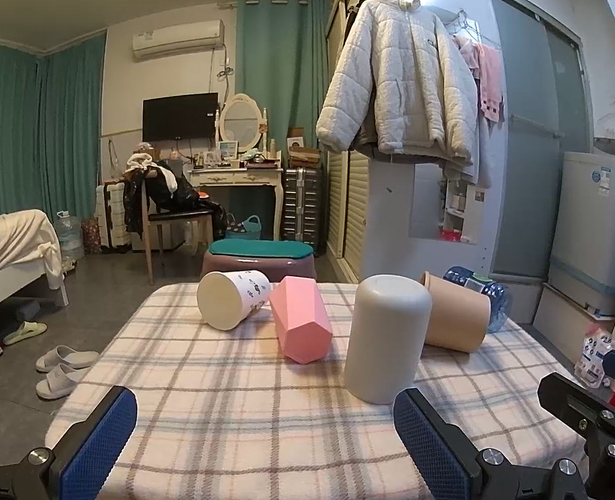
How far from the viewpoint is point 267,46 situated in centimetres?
248.7

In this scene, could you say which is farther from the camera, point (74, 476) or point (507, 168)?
point (507, 168)

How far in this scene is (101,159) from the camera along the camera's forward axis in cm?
263.6

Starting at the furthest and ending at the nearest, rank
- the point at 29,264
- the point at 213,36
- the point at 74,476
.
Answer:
the point at 213,36 > the point at 29,264 > the point at 74,476

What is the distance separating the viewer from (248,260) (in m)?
0.84

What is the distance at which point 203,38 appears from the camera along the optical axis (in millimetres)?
2301

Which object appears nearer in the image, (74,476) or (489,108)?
(74,476)

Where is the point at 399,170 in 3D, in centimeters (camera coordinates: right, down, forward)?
(40.1, -34.7, 129.2)

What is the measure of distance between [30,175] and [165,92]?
183.0cm

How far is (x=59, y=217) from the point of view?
2.15 meters

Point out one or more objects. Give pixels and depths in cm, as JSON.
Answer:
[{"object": "grey-white cup", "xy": [385, 339], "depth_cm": 24.2}, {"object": "pink faceted cup", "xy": [301, 324], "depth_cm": 29.8}, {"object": "stool", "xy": [258, 257], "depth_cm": 85.3}, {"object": "white printed cup", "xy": [231, 299], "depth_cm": 35.3}, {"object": "plaid tablecloth", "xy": [255, 421], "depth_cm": 22.3}, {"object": "brown cup", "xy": [454, 317], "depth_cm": 31.8}]

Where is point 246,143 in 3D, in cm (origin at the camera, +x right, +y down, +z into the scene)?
(-50.4, -95.2, 262.9)

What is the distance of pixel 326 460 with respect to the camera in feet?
0.62

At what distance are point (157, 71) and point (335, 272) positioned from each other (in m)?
2.51

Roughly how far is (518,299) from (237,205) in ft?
7.32

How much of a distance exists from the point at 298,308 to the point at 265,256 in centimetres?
55.2

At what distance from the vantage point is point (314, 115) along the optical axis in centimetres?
267.5

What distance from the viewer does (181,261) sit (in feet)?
7.49
